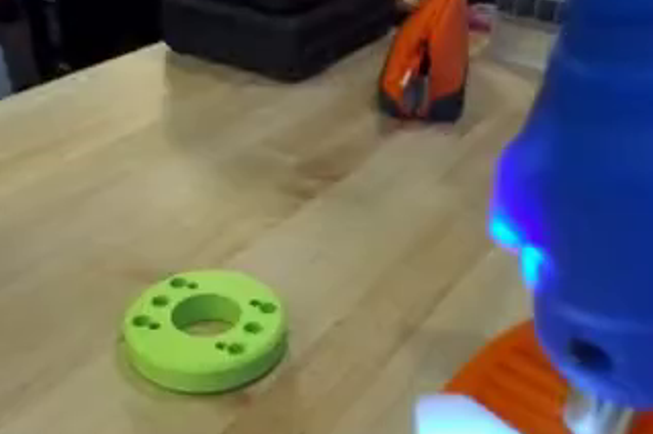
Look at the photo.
the lime-green disc observed depth:
17 inches.
object width the lime-green disc:
3 inches.
